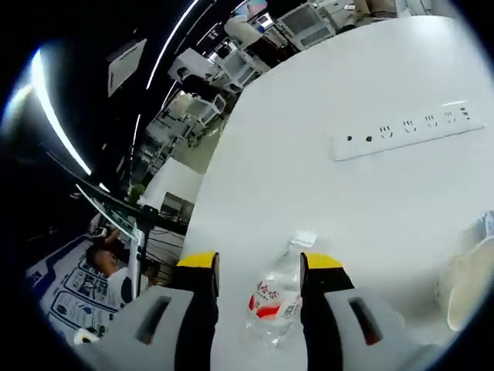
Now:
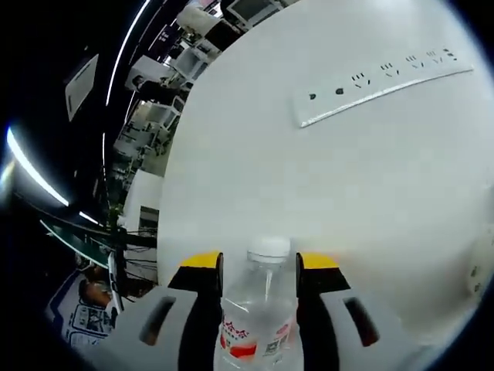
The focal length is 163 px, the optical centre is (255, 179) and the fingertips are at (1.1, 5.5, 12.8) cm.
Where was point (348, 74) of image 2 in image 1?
[377, 125]
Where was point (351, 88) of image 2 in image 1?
[378, 138]
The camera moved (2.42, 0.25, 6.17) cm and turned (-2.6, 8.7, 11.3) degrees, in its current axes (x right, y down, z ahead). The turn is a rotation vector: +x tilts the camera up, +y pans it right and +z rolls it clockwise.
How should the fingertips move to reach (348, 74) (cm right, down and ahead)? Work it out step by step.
Match in image 1: (377, 125)
Lens distortion: too large to triangulate
Estimated depth ≈ 14.1 cm
Right of the camera ≈ 11.1 cm
Down from the camera ≈ -12.6 cm
From the fingertips = (right, down, depth) − fingertips = (11.1, -12.6, 14.1) − (1.1, 5.5, 12.8) = (10.0, -18.1, 1.3) cm
Would closing now pinch that exact spot? no
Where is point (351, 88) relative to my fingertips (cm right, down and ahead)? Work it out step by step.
Match in image 1: (378, 138)
Lens distortion: too large to triangulate
Estimated depth ≈ 13.6 cm
Right of the camera ≈ 10.6 cm
Down from the camera ≈ -10.1 cm
From the fingertips = (right, down, depth) − fingertips = (10.6, -10.1, 13.6) − (1.1, 5.5, 12.8) = (9.5, -15.6, 0.8) cm
Would closing now pinch that exact spot? no
